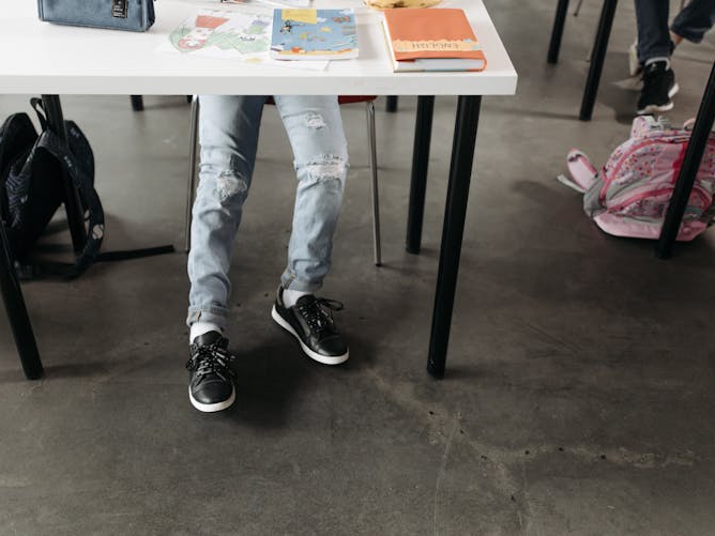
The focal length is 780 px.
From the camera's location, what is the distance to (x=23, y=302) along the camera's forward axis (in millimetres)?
1516

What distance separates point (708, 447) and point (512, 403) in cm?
37

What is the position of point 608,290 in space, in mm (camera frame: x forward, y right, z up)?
(1929, 617, -55)

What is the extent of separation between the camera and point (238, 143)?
1576 millimetres

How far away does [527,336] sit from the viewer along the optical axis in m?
1.77

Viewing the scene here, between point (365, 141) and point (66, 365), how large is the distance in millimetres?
1257

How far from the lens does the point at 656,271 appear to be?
78.7 inches

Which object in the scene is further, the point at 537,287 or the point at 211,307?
the point at 537,287

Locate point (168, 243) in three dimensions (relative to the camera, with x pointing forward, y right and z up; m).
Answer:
(2.03, -0.49, 0.06)

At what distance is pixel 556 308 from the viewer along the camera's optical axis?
186cm

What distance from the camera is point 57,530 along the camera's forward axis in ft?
4.27

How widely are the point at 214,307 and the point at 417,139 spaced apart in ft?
2.07

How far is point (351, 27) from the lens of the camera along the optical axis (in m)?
1.32

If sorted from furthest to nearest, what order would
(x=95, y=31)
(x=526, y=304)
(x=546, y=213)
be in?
(x=546, y=213) → (x=526, y=304) → (x=95, y=31)

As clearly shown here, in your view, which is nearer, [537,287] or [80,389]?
[80,389]

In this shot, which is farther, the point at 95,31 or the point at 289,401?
the point at 289,401

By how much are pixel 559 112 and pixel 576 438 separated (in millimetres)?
1570

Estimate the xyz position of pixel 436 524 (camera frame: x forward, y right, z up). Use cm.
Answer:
(134, 13, -44)

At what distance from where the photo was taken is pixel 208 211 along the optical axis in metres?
1.57

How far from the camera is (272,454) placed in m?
1.46

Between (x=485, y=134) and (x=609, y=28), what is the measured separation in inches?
19.9

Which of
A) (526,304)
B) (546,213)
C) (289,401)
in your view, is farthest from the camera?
(546,213)

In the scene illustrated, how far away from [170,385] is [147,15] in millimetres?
732
